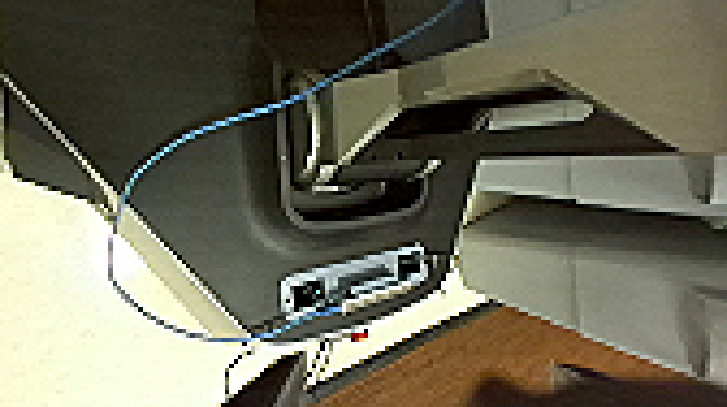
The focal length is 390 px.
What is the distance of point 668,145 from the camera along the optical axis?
18.0cm

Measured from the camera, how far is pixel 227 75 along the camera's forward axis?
1.341 ft

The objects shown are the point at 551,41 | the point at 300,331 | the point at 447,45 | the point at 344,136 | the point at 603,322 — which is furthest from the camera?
the point at 603,322

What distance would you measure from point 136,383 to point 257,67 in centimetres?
57.8

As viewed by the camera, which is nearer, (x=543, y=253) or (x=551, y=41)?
(x=551, y=41)

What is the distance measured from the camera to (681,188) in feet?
2.15

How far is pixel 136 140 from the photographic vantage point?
0.36 m

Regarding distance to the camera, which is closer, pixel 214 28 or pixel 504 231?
pixel 214 28

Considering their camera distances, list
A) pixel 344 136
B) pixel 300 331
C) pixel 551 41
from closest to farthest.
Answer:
pixel 551 41
pixel 344 136
pixel 300 331

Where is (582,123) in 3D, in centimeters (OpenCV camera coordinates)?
(12.3, -4.5, 22.1)

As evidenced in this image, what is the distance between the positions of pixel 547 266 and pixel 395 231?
0.54 meters

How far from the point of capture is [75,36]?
0.35 meters

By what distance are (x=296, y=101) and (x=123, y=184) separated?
0.17 m

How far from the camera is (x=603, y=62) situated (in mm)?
193

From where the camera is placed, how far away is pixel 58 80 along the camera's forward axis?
338mm

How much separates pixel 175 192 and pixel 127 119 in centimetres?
7.8

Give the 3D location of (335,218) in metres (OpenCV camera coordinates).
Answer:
(-0.034, 0.018, 0.471)

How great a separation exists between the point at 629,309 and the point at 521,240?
0.26 m

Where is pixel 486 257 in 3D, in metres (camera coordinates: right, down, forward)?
(0.330, 0.145, 1.050)

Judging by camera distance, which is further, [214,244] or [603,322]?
[603,322]

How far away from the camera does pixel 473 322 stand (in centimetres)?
121.2

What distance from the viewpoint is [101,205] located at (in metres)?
0.44

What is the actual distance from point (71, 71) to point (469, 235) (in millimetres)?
933
